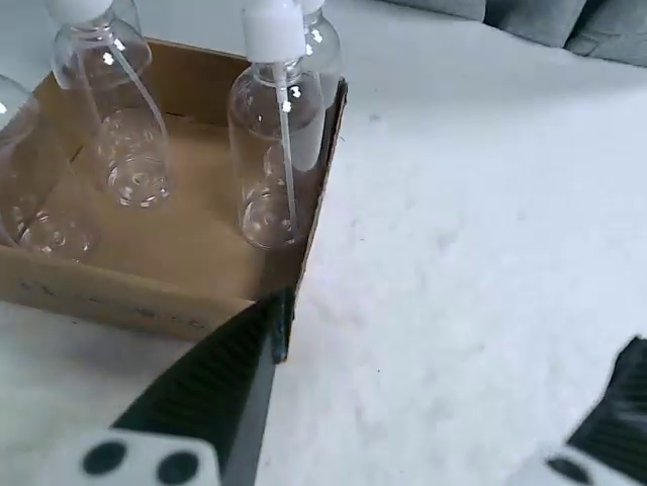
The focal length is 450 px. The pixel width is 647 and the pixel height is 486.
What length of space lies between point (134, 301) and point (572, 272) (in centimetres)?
23.8

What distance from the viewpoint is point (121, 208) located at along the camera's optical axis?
25.6 cm

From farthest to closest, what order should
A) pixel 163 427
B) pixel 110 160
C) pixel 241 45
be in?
pixel 241 45 > pixel 110 160 > pixel 163 427

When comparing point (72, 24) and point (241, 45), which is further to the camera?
point (241, 45)

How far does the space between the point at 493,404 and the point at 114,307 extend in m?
0.181

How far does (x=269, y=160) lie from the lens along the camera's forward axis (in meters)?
0.203

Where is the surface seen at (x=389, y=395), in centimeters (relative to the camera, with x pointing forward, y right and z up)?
(21.7, 2.7, -7.2)

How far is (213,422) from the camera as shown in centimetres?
8.4

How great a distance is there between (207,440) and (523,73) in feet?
1.270

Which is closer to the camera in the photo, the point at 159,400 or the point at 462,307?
the point at 159,400

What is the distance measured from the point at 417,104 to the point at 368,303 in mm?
171

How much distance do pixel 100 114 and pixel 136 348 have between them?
10.9 cm

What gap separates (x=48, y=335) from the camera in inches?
8.46

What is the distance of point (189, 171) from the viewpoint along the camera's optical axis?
0.278 m

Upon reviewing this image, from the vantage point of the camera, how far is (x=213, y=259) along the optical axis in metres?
0.247

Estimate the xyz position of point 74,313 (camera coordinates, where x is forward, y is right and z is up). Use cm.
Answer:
(21.6, -12.3, -3.3)

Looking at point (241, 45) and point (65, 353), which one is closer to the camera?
point (65, 353)

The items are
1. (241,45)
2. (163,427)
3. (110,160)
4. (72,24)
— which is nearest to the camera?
(163,427)

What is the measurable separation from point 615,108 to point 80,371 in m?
0.410

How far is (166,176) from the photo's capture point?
0.270 metres

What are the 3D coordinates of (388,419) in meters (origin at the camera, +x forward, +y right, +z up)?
(0.211, 0.025, -0.081)

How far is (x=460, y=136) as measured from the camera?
0.326 m

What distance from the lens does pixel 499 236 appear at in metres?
0.279
